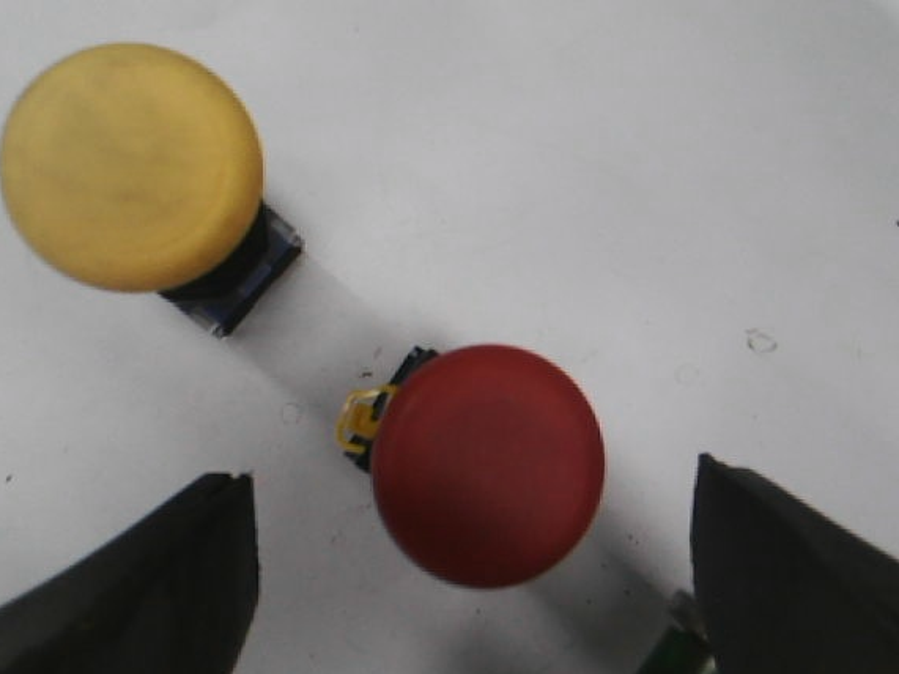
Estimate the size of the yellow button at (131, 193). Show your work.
Actual size: about 3.7 cm
Opposite edges: (131, 44), (131, 290)
Size in pixels = 290 - 44 = 246 px
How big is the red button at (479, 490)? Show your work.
Actual size: about 3.8 cm
Opposite edges: (450, 580), (526, 352)
Size in pixels = sqrt((526 - 450)^2 + (580 - 352)^2) = 240 px
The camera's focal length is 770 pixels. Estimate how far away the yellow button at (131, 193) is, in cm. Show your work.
Distance from the camera = focal length * actual size / size in pixels = 770 * 3.7 / 246 = 11.6 cm
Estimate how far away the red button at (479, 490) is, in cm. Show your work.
Distance from the camera = focal length * actual size / size in pixels = 770 * 3.8 / 240 = 12.2 cm
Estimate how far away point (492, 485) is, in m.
0.12
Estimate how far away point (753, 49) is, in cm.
22.0
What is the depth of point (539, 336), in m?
0.20
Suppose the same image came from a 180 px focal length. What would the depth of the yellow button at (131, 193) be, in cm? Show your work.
Distance from the camera = focal length * actual size / size in pixels = 180 * 3.7 / 246 = 2.7 cm
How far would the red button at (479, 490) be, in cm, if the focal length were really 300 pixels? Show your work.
Distance from the camera = focal length * actual size / size in pixels = 300 * 3.8 / 240 = 4.8 cm
